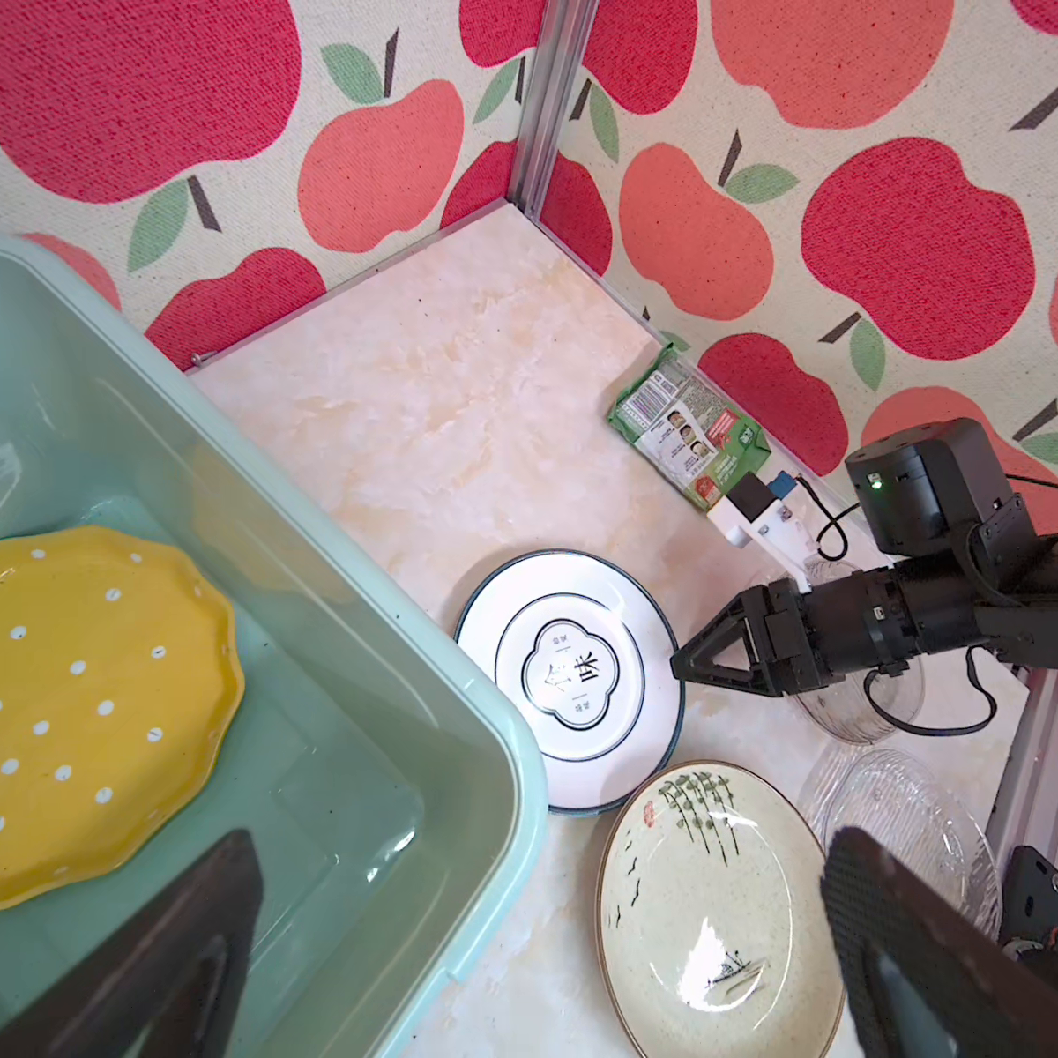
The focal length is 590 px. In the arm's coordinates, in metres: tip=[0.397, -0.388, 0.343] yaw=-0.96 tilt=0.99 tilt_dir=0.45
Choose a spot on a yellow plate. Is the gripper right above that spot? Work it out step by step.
Yellow plate: at (38, 696)
Going straight down, the gripper lands at: (419, 865)
Error right in the picture ≈ -0.229 m
Error up in the picture ≈ 0.083 m
Picture right, in the arm's axes = (cos(yaw), sin(yaw)) = (cos(-0.96), sin(-0.96)) = (0.574, -0.819)
Picture up, in the arm's axes = (-sin(yaw), cos(yaw)) = (0.819, 0.574)
Move = error right × picture right + error up × picture up = -0.229 × (0.574, -0.819) + 0.083 × (0.819, 0.574) = (-0.063, 0.235) m
Goal = tip + move = (0.397, -0.388) + (-0.063, 0.235) = (0.334, -0.153) m
Length of the move = √((-0.063)² + 0.235²) = 0.243 m
Lined up (within 0.02 m)? 0.243 ≥ 0.02, so no
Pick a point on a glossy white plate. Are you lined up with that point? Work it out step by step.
Glossy white plate: at (719, 964)
Going straight down, the gripper lands at: (419, 865)
Error right in the picture ≈ 0.201 m
Error up in the picture ≈ -0.055 m
Picture right, in the arm's axes = (cos(yaw), sin(yaw)) = (cos(-0.96), sin(-0.96)) = (0.574, -0.819)
Picture up, in the arm's axes = (-sin(yaw), cos(yaw)) = (0.819, 0.574)
Move = error right × picture right + error up × picture up = 0.201 × (0.574, -0.819) + (-0.055) × (0.819, 0.574) = (0.070, -0.196) m
Goal = tip + move = (0.397, -0.388) + (0.070, -0.196) = (0.467, -0.584) m
Length of the move = √(0.070² + (-0.196)²) = 0.208 m
Lined up (within 0.02 m)? 0.208 ≥ 0.02, so no
